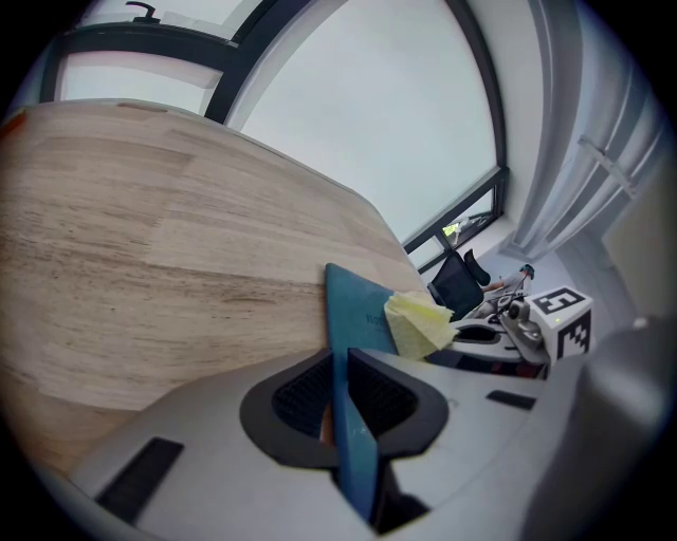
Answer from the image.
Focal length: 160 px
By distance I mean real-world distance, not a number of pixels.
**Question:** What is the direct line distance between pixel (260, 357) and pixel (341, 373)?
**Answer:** 2.3 in

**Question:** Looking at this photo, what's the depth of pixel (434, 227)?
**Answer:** 52.6 in

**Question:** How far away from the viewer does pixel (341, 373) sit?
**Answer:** 4.2 in

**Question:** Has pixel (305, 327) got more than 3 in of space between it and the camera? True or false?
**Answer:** true

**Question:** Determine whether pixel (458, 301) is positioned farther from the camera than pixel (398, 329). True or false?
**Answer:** true

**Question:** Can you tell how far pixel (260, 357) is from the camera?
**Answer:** 3.2 in

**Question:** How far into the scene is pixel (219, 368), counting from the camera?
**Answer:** 2.5 in

